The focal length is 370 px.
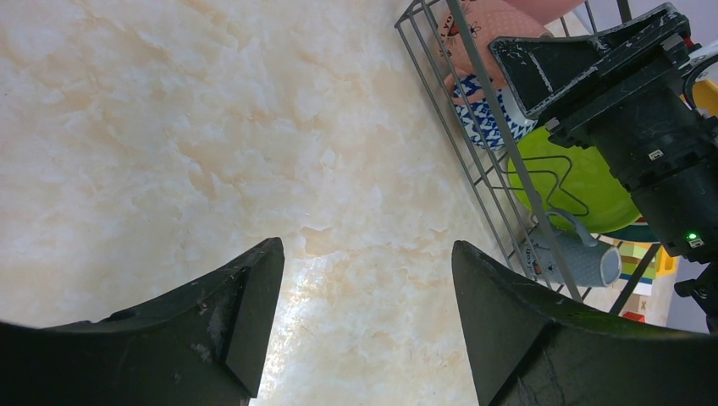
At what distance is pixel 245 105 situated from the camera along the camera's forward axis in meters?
0.308

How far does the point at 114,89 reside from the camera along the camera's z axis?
26.1 cm

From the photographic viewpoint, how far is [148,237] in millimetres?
275

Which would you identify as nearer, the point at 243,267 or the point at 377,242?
the point at 243,267

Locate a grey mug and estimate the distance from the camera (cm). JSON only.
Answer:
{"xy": [584, 258], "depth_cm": 40.5}

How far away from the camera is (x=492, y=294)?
100mm

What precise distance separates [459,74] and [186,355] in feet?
1.192

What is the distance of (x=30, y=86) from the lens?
9.39 inches

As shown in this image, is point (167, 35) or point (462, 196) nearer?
point (167, 35)

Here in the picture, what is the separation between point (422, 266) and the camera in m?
0.408

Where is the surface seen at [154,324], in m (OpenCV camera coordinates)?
(-0.037, 0.022, 0.064)

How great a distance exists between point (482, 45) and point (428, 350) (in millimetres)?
324

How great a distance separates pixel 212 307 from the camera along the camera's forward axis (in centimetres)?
8.3

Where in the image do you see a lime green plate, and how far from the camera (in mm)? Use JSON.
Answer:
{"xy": [584, 178], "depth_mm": 399}

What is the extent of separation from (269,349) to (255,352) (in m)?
0.231

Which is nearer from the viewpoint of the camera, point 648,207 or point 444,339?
point 648,207

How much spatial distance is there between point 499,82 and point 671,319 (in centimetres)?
74.1

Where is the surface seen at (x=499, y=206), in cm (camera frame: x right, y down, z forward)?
(16.3, 0.5, 44.3)

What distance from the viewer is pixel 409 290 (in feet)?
1.312
